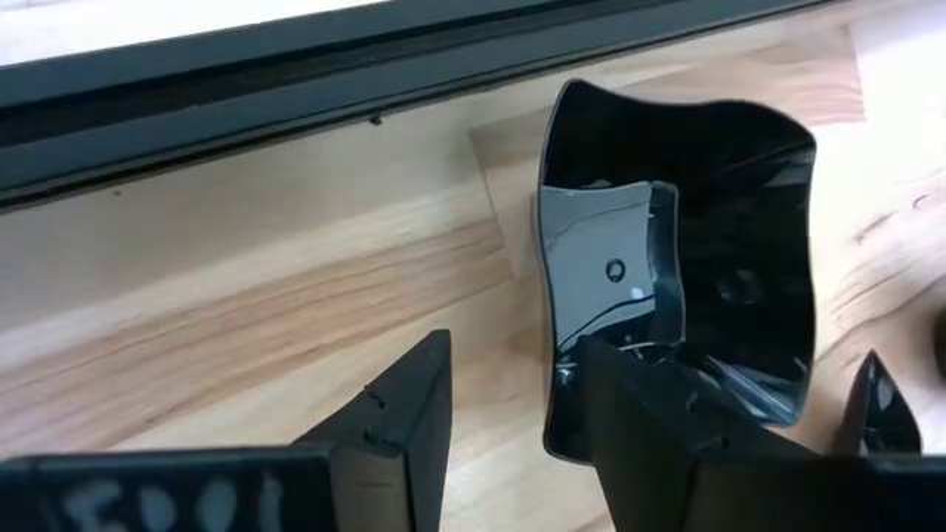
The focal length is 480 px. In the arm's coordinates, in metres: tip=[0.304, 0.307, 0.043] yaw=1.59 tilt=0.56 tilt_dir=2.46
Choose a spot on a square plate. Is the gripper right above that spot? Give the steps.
Square plate: pixel (695, 251)
Spot straight below the gripper: (478, 345)
Error right in the picture ≈ 0.065 m
Error up in the picture ≈ 0.027 m
Picture right, in the arm's axes = (cos(yaw), sin(yaw)) = (cos(1.59), sin(1.59)) = (-0.019, 1.000)
Picture up, in the arm's axes = (-sin(yaw), cos(yaw)) = (-1.000, -0.019)
Move = error right × picture right + error up × picture up = 0.065 × (-0.019, 1.000) + 0.027 × (-1.000, -0.019) = (-0.028, 0.064) m
New position = tip + move = (0.304, 0.307) + (-0.028, 0.064) = (0.276, 0.371) m
Length of the move = √((-0.028)² + 0.064²) = 0.070 m
Lined up (within 0.02 m)? 0.070 ≥ 0.02, so no
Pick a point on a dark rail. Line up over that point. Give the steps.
Dark rail: pixel (296, 82)
Spot straight below the gripper: (478, 345)
Error right in the picture ≈ -0.049 m
Error up in the picture ≈ 0.060 m
Picture right, in the arm's axes = (cos(yaw), sin(yaw)) = (cos(1.59), sin(1.59)) = (-0.019, 1.000)
Picture up, in the arm's axes = (-sin(yaw), cos(yaw)) = (-1.000, -0.019)
Move = error right × picture right + error up × picture up = -0.049 × (-0.019, 1.000) + 0.060 × (-1.000, -0.019) = (-0.059, -0.050) m
New position = tip + move = (0.304, 0.307) + (-0.059, -0.050) = (0.245, 0.257) m
Length of the move = √((-0.059)² + (-0.050)²) = 0.077 m
Lined up before moving (within 0.02 m)? 0.077 ≥ 0.02, so no
